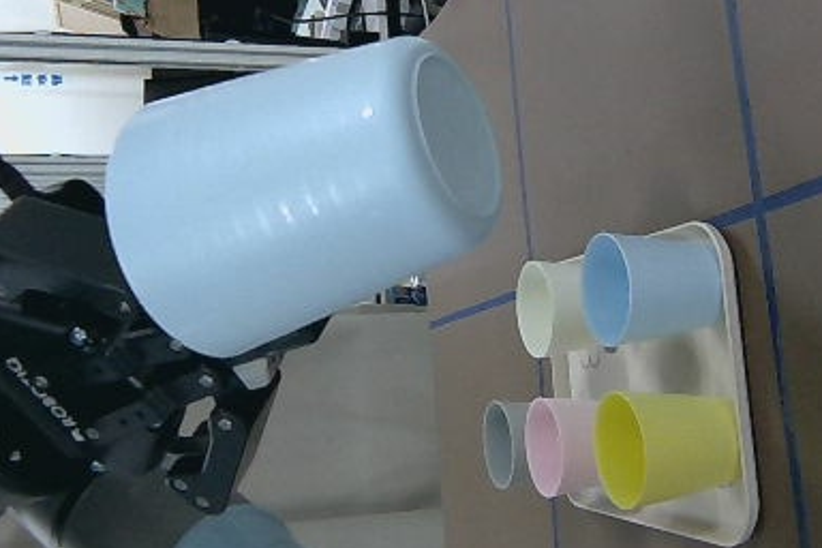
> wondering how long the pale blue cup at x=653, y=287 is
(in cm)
9.4 cm
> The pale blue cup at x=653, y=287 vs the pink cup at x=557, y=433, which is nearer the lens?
the pale blue cup
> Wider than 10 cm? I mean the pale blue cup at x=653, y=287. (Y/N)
N
